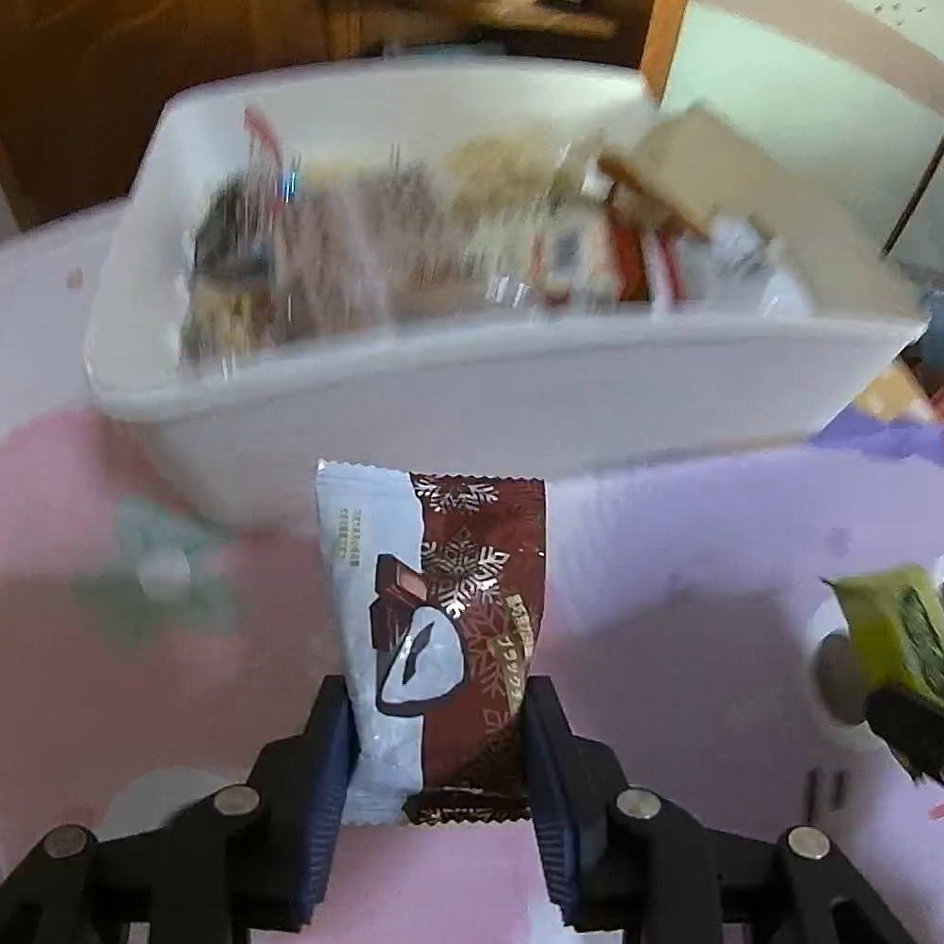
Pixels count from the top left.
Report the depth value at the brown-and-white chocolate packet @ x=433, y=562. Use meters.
approximately 0.122 meters
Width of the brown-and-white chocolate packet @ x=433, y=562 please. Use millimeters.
approximately 39 millimeters
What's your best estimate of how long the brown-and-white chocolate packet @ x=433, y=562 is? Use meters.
approximately 0.075 meters
